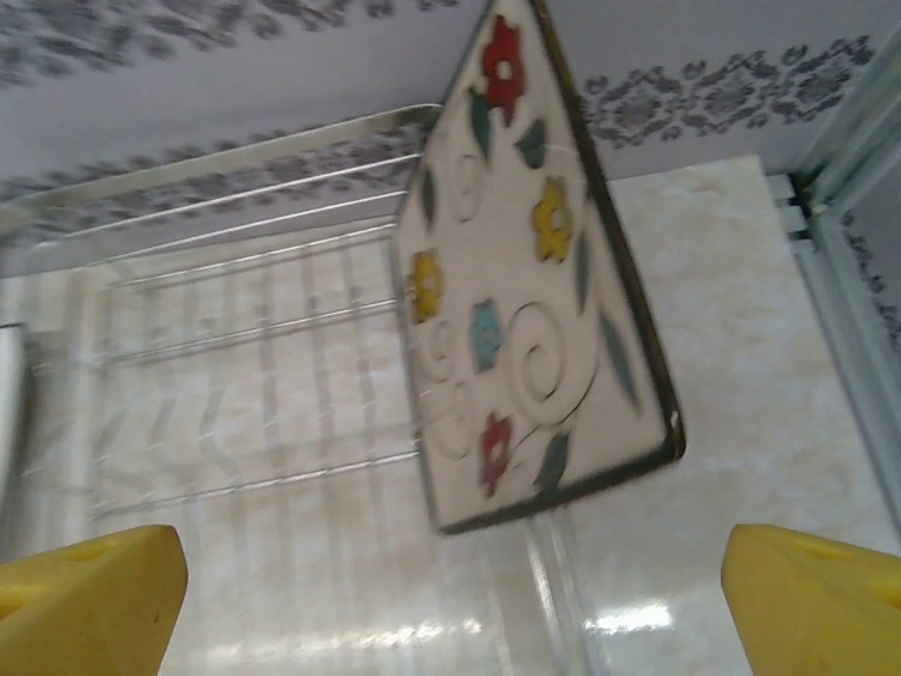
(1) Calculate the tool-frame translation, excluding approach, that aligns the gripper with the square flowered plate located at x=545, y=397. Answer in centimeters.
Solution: right by 3.7 centimeters and down by 4.3 centimeters
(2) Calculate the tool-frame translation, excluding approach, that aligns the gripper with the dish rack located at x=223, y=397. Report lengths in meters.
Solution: left by 0.166 meters and down by 0.139 meters
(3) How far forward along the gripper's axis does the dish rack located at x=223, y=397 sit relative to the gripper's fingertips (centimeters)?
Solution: 28.0 centimeters
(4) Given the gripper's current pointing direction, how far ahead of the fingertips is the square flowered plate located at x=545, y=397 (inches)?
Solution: 4.7 inches
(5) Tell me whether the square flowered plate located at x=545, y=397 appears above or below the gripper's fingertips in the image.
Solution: above
